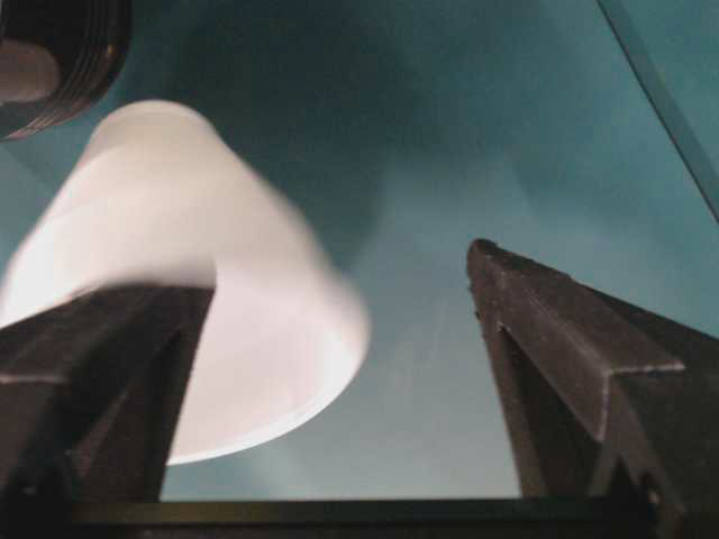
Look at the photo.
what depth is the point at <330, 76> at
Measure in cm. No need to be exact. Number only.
20
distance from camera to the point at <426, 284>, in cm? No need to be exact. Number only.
22
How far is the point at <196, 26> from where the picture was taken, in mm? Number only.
198
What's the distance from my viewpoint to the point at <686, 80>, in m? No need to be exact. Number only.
0.20
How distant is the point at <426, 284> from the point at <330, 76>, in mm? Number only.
65
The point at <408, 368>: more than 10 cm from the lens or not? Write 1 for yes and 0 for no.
1
